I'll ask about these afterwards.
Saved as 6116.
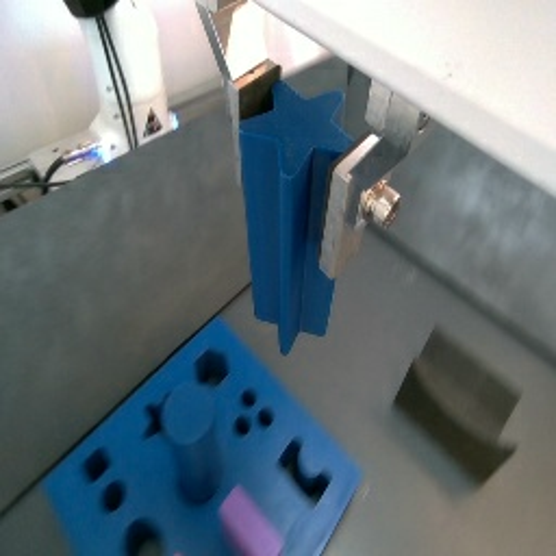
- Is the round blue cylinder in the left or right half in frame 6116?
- left
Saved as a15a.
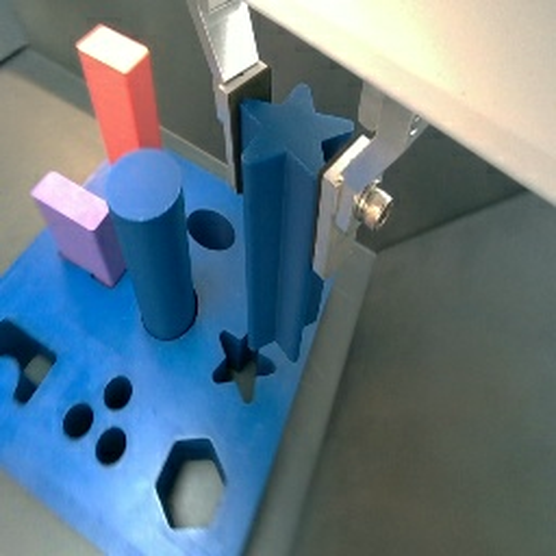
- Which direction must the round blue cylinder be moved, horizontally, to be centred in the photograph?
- right
